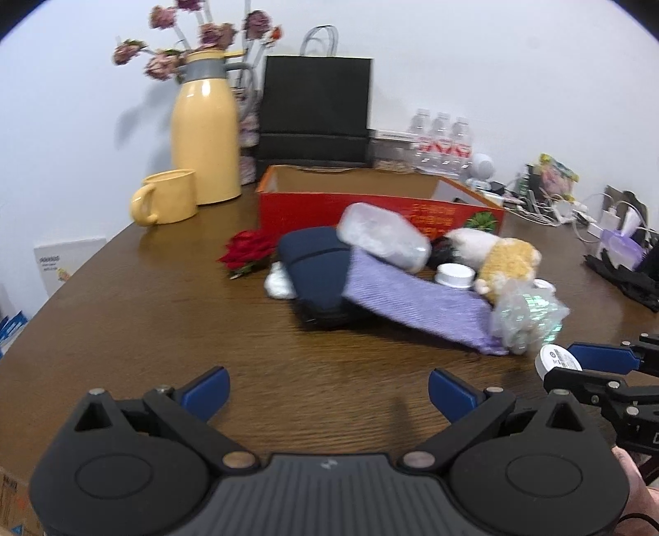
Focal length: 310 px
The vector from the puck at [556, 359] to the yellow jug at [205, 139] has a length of fifty-nine centimetres.
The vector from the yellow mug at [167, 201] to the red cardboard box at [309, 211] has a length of twenty-six centimetres.
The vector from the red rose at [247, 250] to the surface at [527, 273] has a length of twenty-eight centimetres.
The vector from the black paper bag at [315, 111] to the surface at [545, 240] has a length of fifty-eight centimetres.
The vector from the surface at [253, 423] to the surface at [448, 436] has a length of thirteen centimetres.
